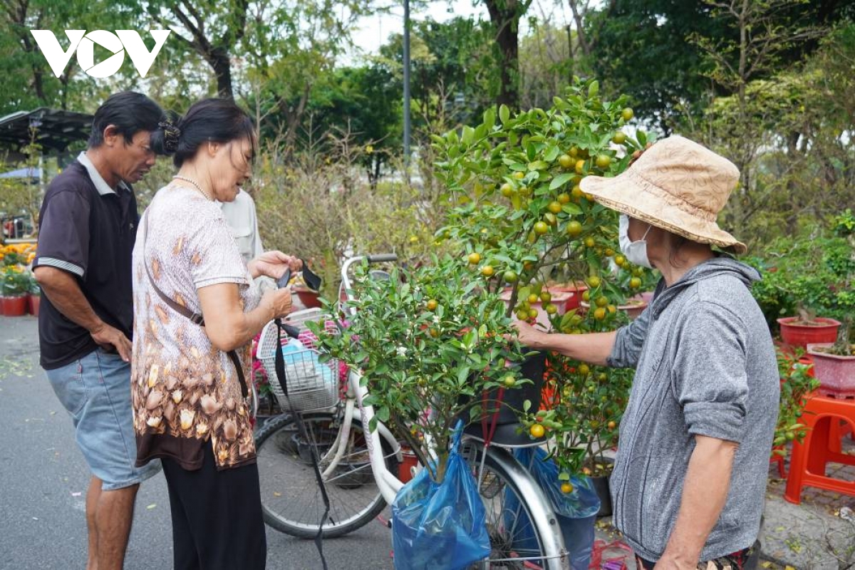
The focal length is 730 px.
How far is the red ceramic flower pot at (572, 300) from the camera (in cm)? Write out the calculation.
Opposite edges: (548, 288), (588, 288)
Actual size ≈ 36.2 cm
Size in pixels = 588 − 548 = 40 px
Depth = focal length × actual size ÷ size in pixels = 730 × 36.2 ÷ 40 = 660.7 cm
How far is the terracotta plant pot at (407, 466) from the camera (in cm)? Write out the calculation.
Opposite edges: (408, 446), (404, 483)
Actual size ≈ 18.0 cm
Size in pixels = √((408 − 404)² + (483 − 446)²) = 37 px
Depth = focal length × actual size ÷ size in pixels = 730 × 18.0 ÷ 37 = 355.1 cm
